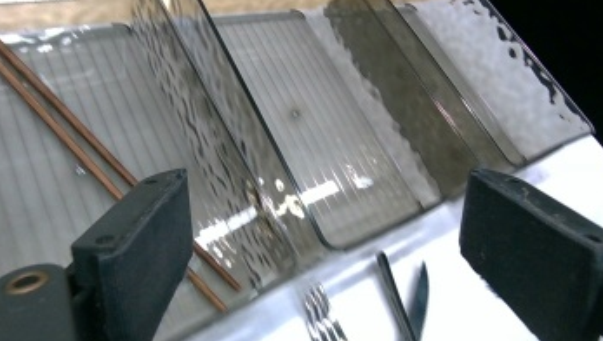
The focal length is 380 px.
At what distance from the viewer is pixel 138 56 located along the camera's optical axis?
312 millimetres

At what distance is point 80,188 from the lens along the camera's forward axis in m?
0.246

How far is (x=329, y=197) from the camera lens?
0.313 metres

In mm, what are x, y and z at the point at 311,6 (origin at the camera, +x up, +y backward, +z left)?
(180, -410, -11)

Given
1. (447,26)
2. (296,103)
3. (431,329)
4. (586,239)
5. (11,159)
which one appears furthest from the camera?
(447,26)

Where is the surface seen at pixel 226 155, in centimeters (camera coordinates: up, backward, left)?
(0.9, -23.1, 4.6)

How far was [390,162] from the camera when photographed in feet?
1.164

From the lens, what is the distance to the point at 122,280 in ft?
0.212

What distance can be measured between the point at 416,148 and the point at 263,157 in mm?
153

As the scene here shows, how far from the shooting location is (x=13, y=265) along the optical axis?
213 mm

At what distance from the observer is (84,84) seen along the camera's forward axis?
28.4 centimetres

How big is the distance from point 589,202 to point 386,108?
11.28 inches

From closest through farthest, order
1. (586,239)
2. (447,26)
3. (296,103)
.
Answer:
(586,239)
(296,103)
(447,26)

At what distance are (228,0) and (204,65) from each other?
11.3 centimetres

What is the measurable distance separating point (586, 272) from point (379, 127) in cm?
30.3

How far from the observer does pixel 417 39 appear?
1.092ft

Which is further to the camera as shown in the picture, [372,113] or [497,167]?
[372,113]

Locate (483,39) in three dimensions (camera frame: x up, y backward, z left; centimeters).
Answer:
(15.2, -43.5, -21.2)

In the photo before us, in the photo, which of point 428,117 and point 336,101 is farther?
point 336,101

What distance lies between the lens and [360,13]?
34.8cm

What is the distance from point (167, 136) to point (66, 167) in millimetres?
71

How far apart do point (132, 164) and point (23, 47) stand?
0.128 m

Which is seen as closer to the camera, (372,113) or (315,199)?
(315,199)
